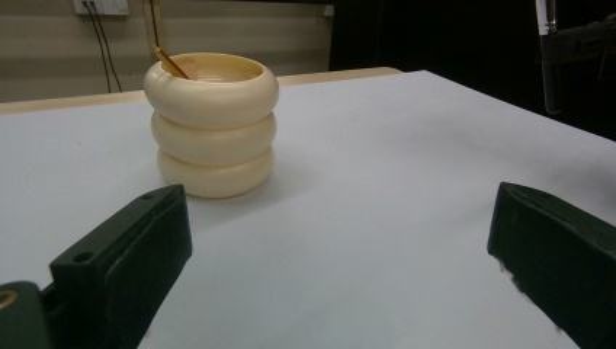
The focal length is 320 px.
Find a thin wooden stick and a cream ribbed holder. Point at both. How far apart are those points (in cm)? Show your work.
Thin wooden stick: pixel (173, 69), depth ≈ 21.5 cm
Cream ribbed holder: pixel (212, 117), depth ≈ 22.0 cm
Offset in the image plane ≈ 4.1 cm
Depth offset = 22.0 − 21.5 = 0.5 cm
Total distance = √(offset in the image plane² + depth offset²) = √(4.1² + 0.5²) = 4.1 cm
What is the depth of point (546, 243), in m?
0.065
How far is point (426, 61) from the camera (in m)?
1.303
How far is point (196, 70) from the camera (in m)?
0.277
